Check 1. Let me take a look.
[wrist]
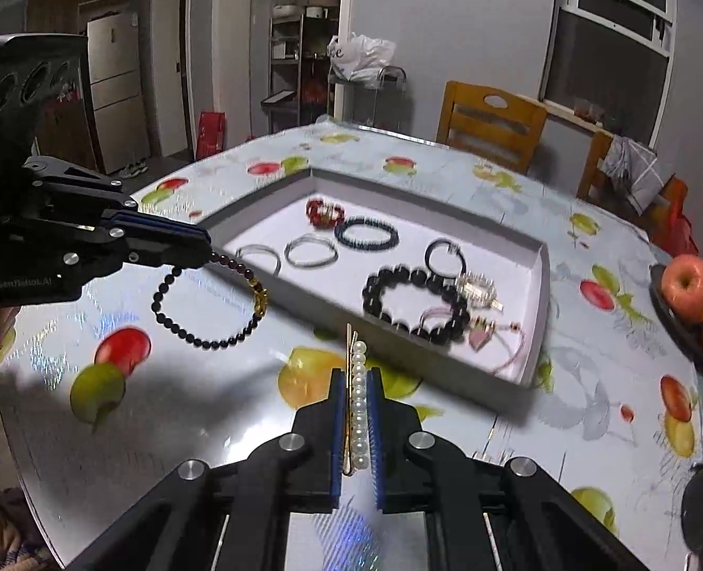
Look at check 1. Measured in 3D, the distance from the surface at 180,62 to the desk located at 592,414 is 3.83 m.
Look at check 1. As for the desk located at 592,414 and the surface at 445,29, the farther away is the surface at 445,29.
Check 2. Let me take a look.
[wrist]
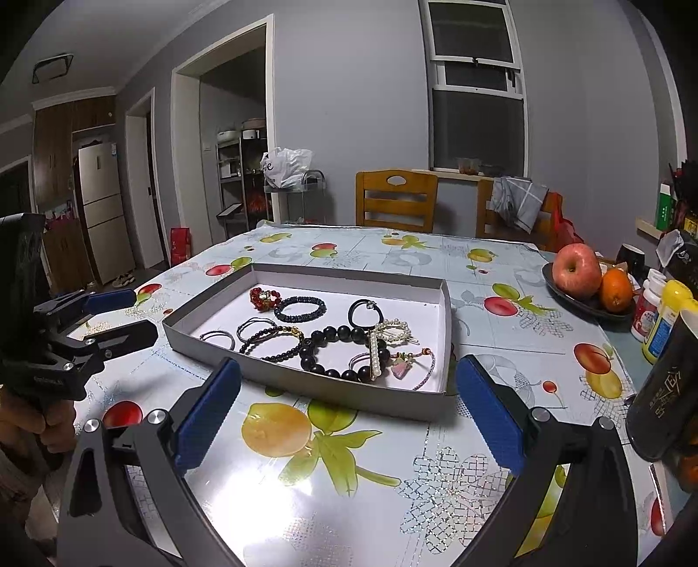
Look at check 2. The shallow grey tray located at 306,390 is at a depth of 0.21 m.
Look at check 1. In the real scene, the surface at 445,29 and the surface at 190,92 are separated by 2.14 m, point to point.
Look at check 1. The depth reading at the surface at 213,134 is 2.04 m.
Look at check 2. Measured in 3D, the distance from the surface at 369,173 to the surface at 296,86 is 0.74 m.
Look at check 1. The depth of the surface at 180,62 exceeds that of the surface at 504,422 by 2.23 m.
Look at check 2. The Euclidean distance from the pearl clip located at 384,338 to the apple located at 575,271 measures 0.31 m.
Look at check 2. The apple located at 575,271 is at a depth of 0.29 m.
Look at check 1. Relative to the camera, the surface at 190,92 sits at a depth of 2.13 m.
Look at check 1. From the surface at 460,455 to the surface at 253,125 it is 2.88 m.
